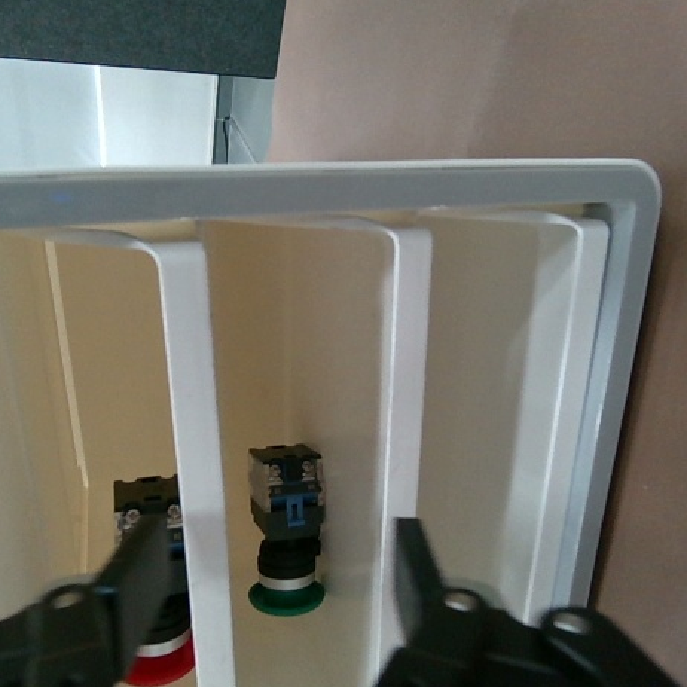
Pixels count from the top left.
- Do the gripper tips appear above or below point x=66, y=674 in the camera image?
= above
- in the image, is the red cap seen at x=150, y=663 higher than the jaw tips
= no
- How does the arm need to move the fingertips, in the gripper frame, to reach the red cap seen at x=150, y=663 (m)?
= left by 0.056 / down by 0.073 / forward by 0.061
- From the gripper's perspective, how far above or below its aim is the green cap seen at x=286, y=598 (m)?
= down by 0.075
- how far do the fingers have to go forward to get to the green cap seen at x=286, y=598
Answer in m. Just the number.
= 0.117
